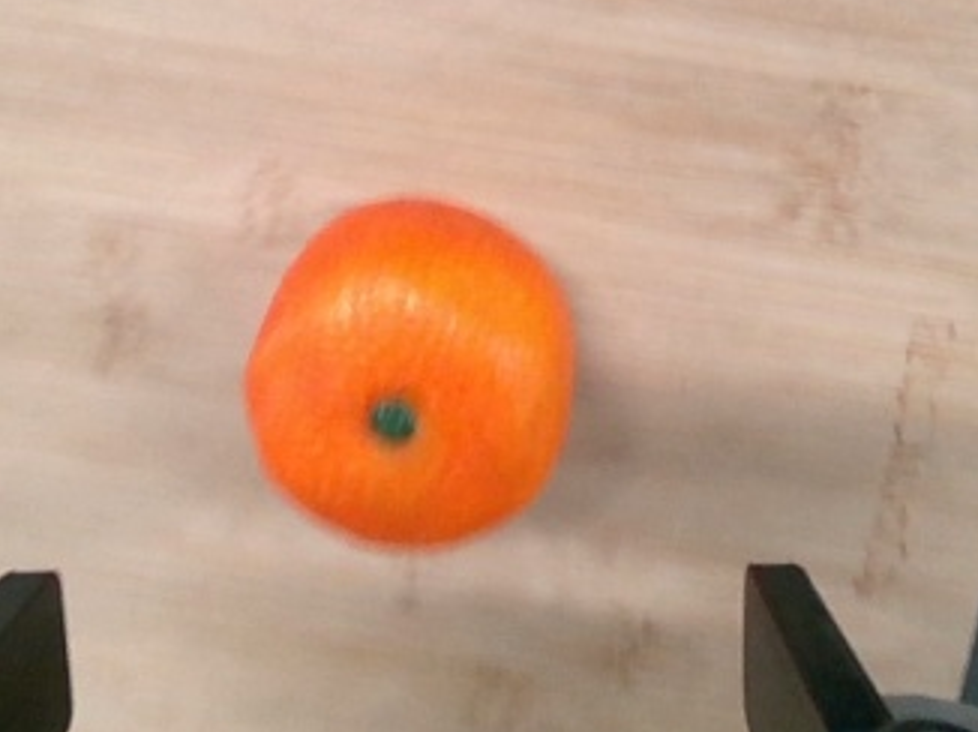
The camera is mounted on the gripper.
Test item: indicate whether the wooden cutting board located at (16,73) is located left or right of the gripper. Hmm, left.
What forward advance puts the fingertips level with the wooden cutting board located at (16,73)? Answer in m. Roughly 0.11 m ahead of the tips.
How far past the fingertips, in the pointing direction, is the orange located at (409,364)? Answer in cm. 5 cm along the approach axis.
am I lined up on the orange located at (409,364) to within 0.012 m Nope
